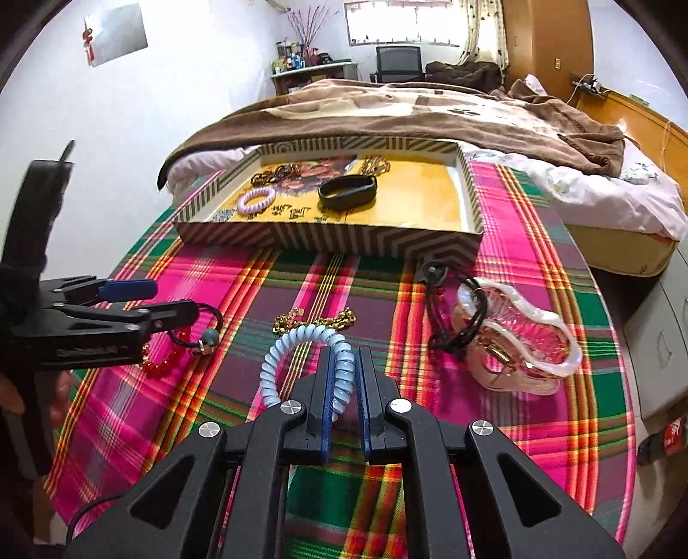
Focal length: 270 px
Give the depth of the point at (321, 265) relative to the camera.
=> 0.226 meters.
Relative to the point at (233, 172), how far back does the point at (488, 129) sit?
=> 0.294 meters.
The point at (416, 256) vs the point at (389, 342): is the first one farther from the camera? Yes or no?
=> Yes.
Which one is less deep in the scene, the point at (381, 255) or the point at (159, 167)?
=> The point at (381, 255).
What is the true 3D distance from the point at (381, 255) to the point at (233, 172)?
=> 0.281 meters.
